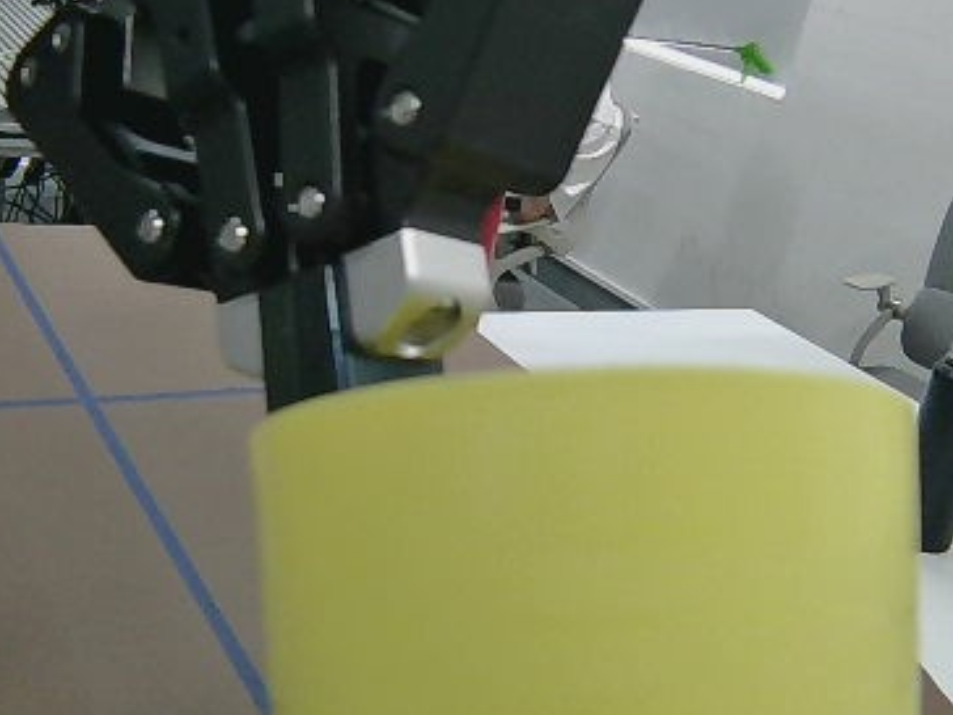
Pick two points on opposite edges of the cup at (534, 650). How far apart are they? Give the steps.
True size ≈ 6.8 cm
Opposite edges: (268, 650), (917, 650)
Size in pixels = 917 - 268 = 649 px
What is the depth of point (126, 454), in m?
0.84
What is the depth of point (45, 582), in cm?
68.3
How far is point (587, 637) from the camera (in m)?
0.11
